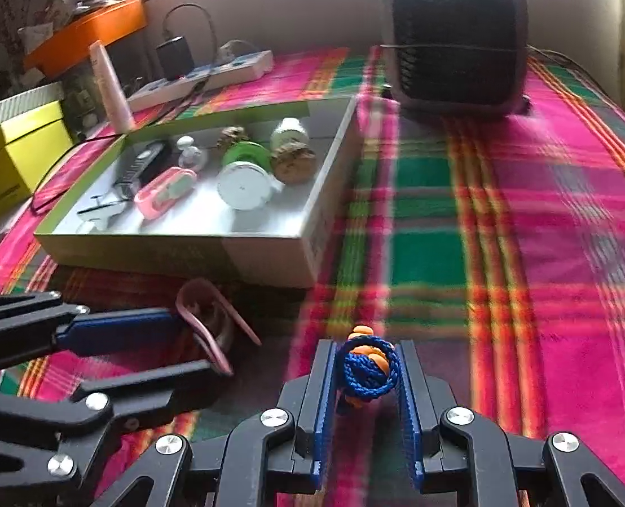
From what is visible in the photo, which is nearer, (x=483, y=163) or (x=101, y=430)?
(x=101, y=430)

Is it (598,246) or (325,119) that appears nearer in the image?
(598,246)

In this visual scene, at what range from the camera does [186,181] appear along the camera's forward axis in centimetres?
24.6

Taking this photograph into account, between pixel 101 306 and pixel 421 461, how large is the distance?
20.6cm

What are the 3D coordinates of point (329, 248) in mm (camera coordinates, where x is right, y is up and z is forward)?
(9, 2, 181)

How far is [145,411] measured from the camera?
0.091 m

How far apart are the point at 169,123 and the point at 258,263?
0.680 ft

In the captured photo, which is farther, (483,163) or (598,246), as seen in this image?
(483,163)

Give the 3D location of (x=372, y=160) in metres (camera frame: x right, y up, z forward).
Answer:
(0.040, 0.065, 0.231)

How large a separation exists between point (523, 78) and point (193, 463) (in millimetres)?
299

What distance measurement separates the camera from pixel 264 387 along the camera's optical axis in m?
0.137

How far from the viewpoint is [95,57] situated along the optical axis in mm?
343

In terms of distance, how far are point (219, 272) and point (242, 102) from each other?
27.1 cm

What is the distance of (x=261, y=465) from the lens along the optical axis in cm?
6.4

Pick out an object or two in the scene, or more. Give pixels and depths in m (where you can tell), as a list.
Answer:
- yellow box [9,162]
- pink clip [206,299]: 0.163 m

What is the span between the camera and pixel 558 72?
325 millimetres

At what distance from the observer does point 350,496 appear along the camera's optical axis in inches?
3.91

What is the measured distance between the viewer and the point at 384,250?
17.3cm
